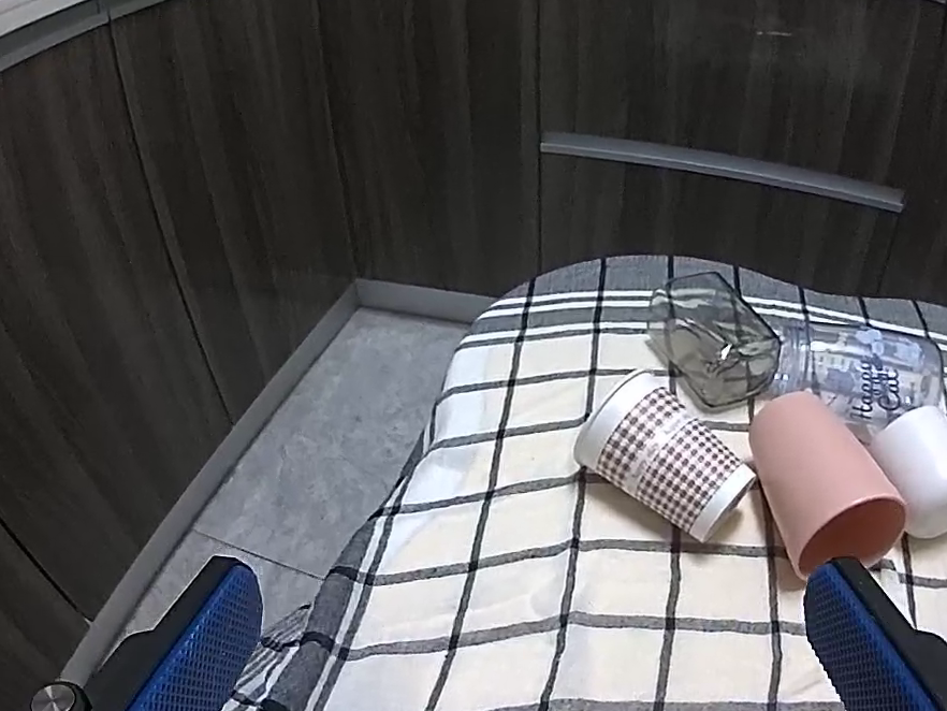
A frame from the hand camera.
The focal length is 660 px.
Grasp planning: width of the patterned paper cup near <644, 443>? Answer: Around 58 millimetres.
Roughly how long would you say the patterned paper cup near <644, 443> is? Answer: Around 94 millimetres.
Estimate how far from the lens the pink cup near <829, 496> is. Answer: Around 320 millimetres.
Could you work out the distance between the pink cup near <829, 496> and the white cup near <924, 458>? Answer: Around 89 millimetres.
